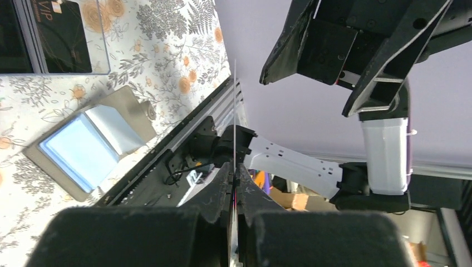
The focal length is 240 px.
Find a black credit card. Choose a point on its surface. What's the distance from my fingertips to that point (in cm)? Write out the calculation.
Where the fingertips would meet: pixel (233, 166), depth ≈ 14.9 cm
Black credit card: pixel (58, 19), depth ≈ 27.7 cm
Forward = object depth - fingertip depth = 27.7 - 14.9 = 12.8 cm
Right of the fingertips ≈ -20.8 cm
Down from the fingertips ≈ -15.6 cm
Total distance = sqrt(forward^2 + right^2 + down^2) = sqrt(12.8^2 + (-20.8)^2 + (-15.6)^2) = 29.0 cm
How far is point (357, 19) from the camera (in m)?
0.193
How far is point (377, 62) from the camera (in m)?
0.151
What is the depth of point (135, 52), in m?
0.416
